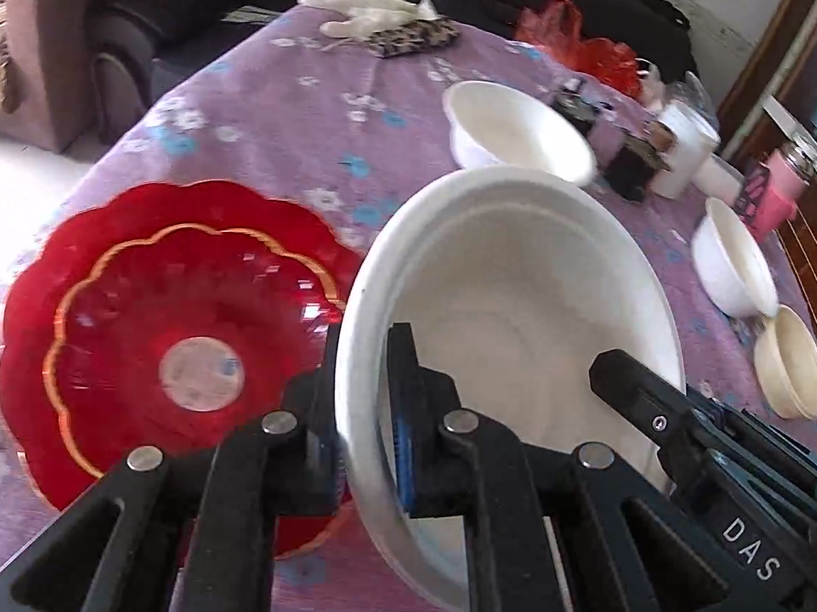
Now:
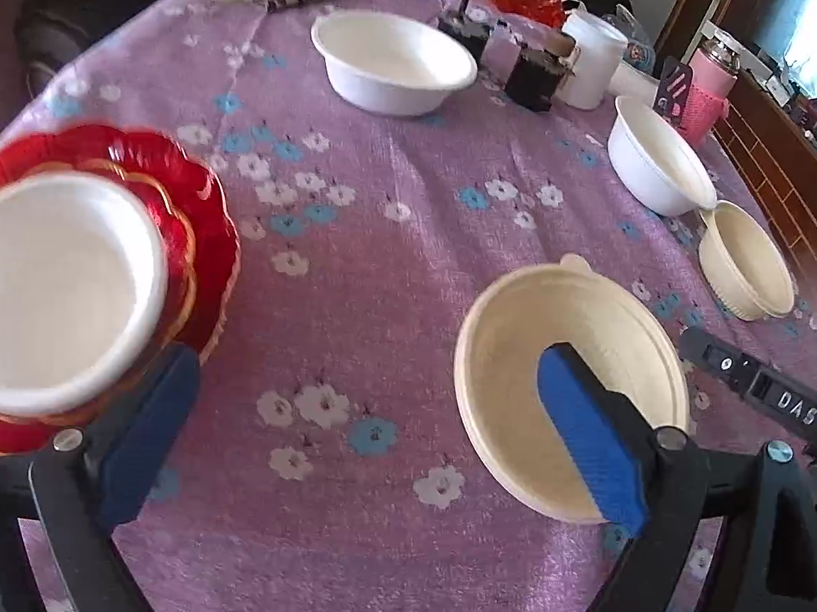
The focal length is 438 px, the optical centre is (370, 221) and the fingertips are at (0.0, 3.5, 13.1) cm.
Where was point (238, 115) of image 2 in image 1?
[366, 181]
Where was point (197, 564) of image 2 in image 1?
out of view
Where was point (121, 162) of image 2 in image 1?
[269, 235]
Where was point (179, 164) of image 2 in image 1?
[333, 247]
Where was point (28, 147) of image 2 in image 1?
[155, 195]
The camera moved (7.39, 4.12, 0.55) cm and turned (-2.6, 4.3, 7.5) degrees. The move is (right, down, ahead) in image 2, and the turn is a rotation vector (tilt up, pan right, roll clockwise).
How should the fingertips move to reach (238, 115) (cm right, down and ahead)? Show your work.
Match in image 1: (366, 181)
Lens distortion: too large to triangulate
Depth ≈ 33.6 cm
Right of the camera ≈ -10.6 cm
Down from the camera ≈ -8.6 cm
From the fingertips = (right, down, depth) - fingertips = (-10.6, -8.6, 33.6) - (0.0, 3.5, 13.1) = (-10.6, -12.1, 20.5) cm
Between the fingers? no
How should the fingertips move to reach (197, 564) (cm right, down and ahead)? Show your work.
Match in image 1: out of view, so can't triangulate
Depth ≈ 13.3 cm
Right of the camera ≈ -7.4 cm
Down from the camera ≈ 14.7 cm
From the fingertips = (right, down, depth) - fingertips = (-7.4, 14.7, 13.3) - (0.0, 3.5, 13.1) = (-7.4, 11.2, 0.2) cm
Between the fingers? no
